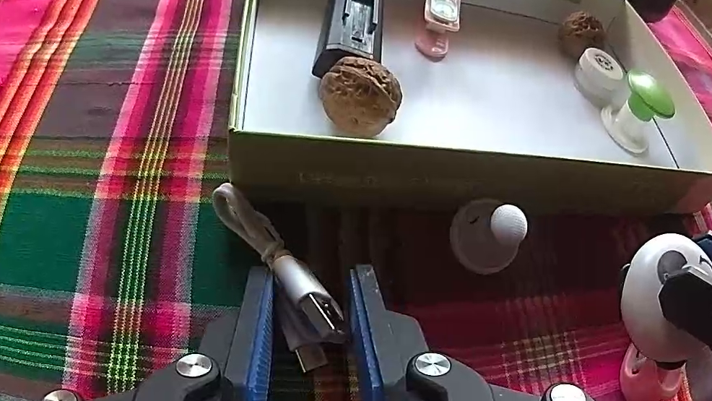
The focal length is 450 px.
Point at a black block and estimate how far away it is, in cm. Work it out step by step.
Pixel: (350, 22)
Edge pixels: (324, 20), (380, 34)
Size in pixels = √((380 − 324)² + (34 − 20)²) = 58 px
Physical size ≈ 2.5 cm
Distance from the camera = focal length × physical size ÷ size in pixels = 450 × 2.5 ÷ 58 = 19.4 cm
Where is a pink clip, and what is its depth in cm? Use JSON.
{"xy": [438, 14], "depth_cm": 19.3}
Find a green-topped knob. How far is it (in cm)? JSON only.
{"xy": [643, 108], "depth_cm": 17.1}
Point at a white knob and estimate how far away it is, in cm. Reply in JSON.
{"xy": [491, 235], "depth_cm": 13.3}
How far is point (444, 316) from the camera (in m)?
0.134
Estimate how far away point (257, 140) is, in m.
0.123
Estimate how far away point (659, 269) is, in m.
0.107
